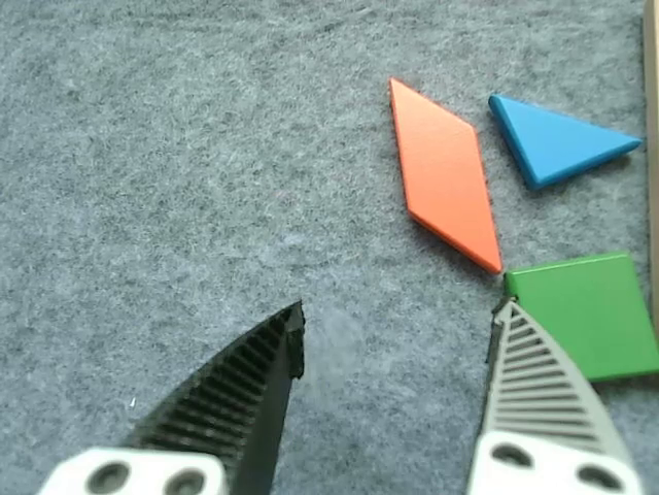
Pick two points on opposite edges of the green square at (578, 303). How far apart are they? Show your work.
Actual size ≈ 3.4 cm
Edges: (571, 260), (593, 381)
Size in pixels = √((593 − 571)² + (381 − 260)²) = 123 px
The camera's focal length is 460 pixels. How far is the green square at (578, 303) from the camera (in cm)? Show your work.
Distance = focal length × actual size ÷ size in pixels = 460 × 3.4 ÷ 123 = 12.7 cm
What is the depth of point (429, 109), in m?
0.154
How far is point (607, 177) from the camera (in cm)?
14.8
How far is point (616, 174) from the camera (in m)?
0.148
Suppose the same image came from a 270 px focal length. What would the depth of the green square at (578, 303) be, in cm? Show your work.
Distance = focal length × actual size ÷ size in pixels = 270 × 3.4 ÷ 123 = 7.5 cm
